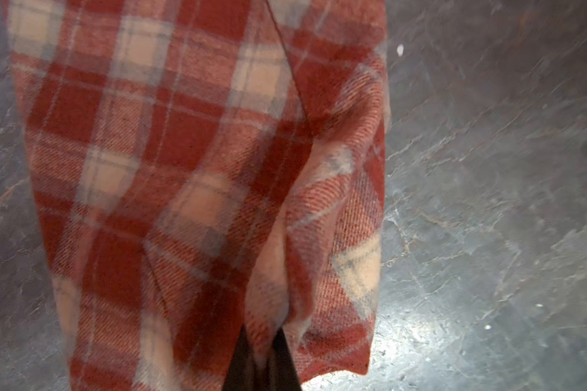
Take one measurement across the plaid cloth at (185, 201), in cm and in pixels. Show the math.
Physical span ≈ 24.5 cm
Edges: (36, 203), (382, 199)
Span in pixels = √((382 - 36)² + (203 - 199)²) = 346 px
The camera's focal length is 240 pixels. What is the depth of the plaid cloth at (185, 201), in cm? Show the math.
Depth = focal length × physical span / span in pixels = 240 × 24.5 / 346 = 17.0 cm
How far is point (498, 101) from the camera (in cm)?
17.8
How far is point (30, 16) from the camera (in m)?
0.179
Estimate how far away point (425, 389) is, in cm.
16.5
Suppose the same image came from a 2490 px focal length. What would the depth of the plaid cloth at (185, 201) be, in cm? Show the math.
Depth = focal length × physical span / span in pixels = 2490 × 24.5 / 346 = 176.3 cm
